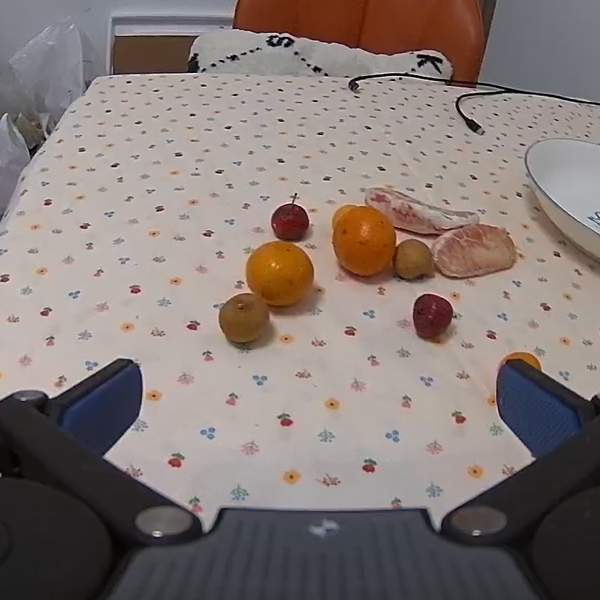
Question: What's the distance to the brownish-green round fruit seen at (245, 316) from the camera position?
(A) 14 centimetres (B) 7 centimetres (C) 3 centimetres (D) 28 centimetres
Answer: D

Question: How wide is the brownish-green round fruit seen at (245, 316) where the fingers would close on it?
(A) 9 centimetres (B) 5 centimetres (C) 3 centimetres
Answer: C

Question: Depth reading at the red fruit seen at (429, 313)?
(A) 16 centimetres (B) 55 centimetres (C) 102 centimetres (D) 30 centimetres
Answer: D

